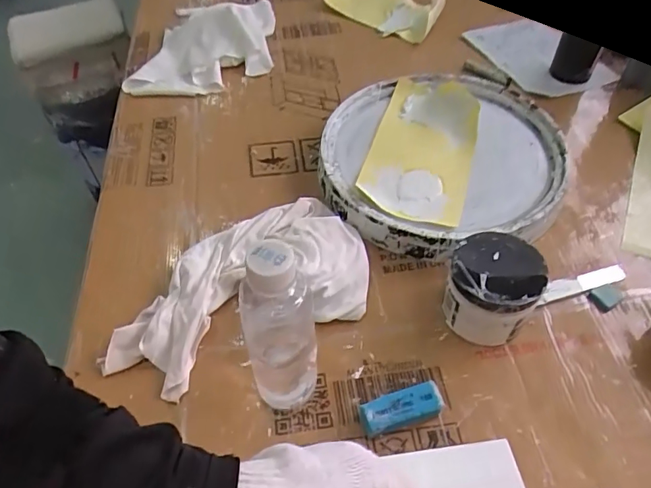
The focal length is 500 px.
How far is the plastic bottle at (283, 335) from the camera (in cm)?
38.1
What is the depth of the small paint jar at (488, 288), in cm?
47.4
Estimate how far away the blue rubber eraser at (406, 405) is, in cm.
43.2
